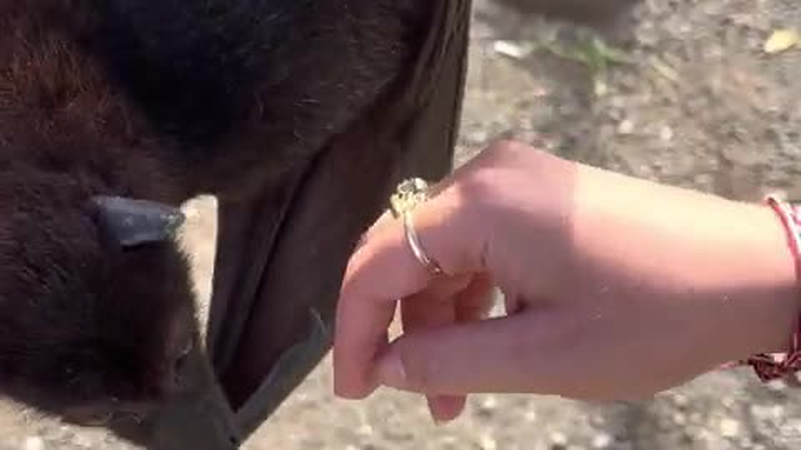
If you measured the gold ring at pixel (x=404, y=212) with a tape, what would you get along its longest side, in cm? 2.5 centimeters
How far from the camera would you say the gold ring at pixel (x=404, y=212) is, in cm? 63.9 centimeters
